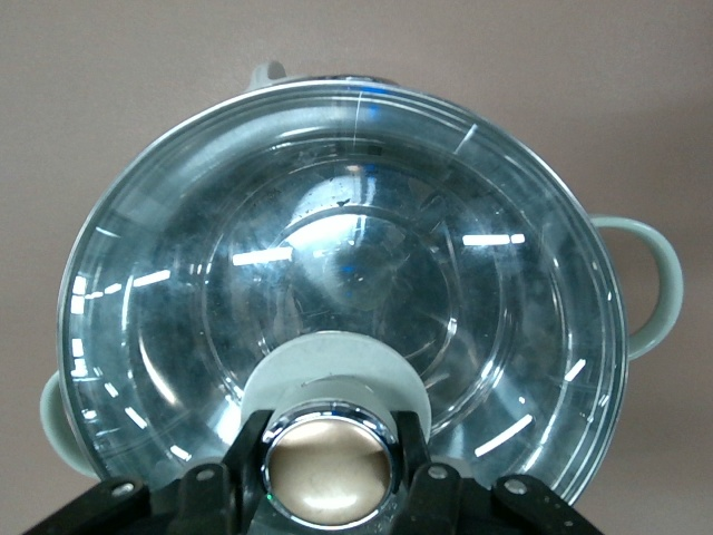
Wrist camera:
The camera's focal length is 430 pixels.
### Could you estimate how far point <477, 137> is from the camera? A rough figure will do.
18 centimetres.

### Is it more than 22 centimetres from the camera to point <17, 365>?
Yes.

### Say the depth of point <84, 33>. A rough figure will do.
28 centimetres.

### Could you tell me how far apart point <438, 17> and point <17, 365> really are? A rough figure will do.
40 centimetres.

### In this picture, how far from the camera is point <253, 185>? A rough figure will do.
20 centimetres.

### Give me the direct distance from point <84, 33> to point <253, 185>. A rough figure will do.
19 centimetres.

